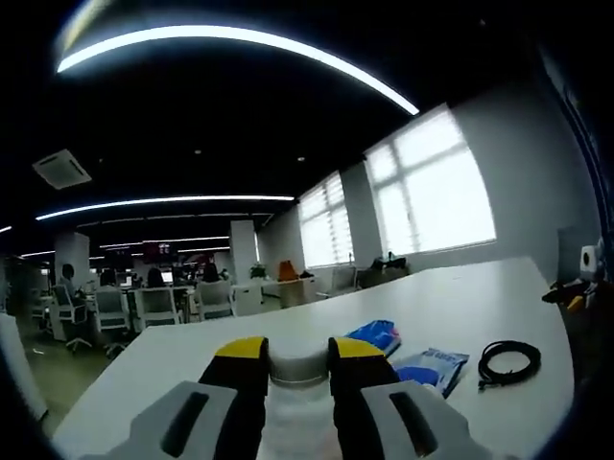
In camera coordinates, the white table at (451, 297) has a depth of 0.7 m.
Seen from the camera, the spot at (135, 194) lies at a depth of 2.8 m.
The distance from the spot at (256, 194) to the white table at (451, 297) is 3.9 m.
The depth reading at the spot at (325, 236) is 4.0 m.
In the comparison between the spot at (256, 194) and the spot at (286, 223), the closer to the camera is the spot at (256, 194).
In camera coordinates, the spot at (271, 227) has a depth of 5.4 m.
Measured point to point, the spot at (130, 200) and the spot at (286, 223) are 3.7 m apart.
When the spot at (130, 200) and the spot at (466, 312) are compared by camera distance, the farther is the spot at (130, 200).
